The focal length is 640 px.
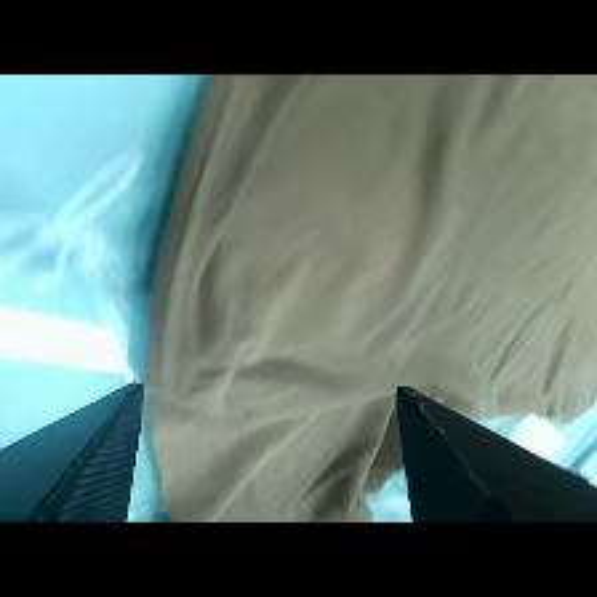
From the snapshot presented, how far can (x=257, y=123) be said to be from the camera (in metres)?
0.187

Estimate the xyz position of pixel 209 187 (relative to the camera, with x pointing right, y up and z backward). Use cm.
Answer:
(-2.0, 3.6, -19.0)

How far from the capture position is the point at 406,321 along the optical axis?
0.318 m

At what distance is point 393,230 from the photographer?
26.2 centimetres

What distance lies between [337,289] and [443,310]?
99 mm

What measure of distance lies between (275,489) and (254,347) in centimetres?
13.0

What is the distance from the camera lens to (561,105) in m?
0.286

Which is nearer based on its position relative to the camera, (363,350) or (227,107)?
(227,107)

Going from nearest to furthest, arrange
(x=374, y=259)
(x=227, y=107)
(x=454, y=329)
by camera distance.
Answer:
(x=227, y=107), (x=374, y=259), (x=454, y=329)

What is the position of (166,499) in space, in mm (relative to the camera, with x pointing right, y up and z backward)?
(-51, -87, -293)

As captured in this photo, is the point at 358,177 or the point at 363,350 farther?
the point at 363,350

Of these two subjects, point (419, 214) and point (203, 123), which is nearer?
point (203, 123)

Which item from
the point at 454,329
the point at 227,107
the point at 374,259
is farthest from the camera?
the point at 454,329

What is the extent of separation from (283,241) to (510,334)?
0.816 ft

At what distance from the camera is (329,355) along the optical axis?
11.43 inches

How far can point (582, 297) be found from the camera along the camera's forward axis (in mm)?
465

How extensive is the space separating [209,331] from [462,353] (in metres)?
0.209

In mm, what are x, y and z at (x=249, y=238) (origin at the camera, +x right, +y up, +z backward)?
(-10, 24, -215)

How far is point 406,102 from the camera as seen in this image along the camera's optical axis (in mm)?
222

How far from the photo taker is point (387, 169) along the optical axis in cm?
23.6

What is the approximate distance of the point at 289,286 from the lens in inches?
9.50

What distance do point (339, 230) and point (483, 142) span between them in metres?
0.078

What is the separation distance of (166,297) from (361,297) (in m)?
0.096
